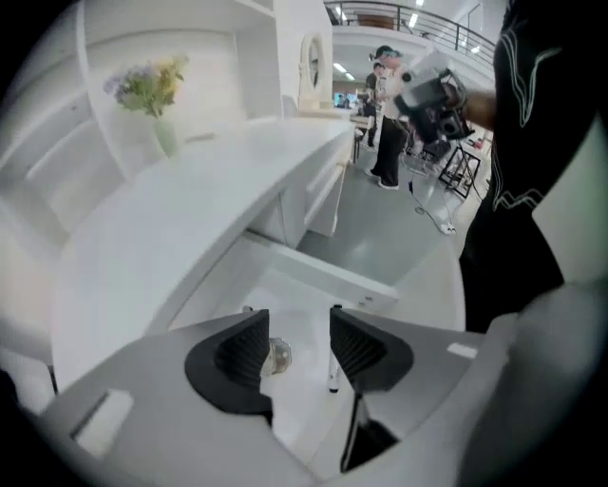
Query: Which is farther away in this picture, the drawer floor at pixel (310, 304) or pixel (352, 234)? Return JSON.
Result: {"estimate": "pixel (352, 234)"}
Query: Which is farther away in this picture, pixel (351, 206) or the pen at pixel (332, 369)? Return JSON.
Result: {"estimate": "pixel (351, 206)"}
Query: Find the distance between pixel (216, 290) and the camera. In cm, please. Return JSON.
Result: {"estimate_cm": 24.1}
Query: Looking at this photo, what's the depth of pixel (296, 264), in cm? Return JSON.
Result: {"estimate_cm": 24.9}
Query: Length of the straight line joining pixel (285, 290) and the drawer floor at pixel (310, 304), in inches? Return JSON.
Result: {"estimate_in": 2.2}
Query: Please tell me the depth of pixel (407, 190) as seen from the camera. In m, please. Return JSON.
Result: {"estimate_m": 1.687}
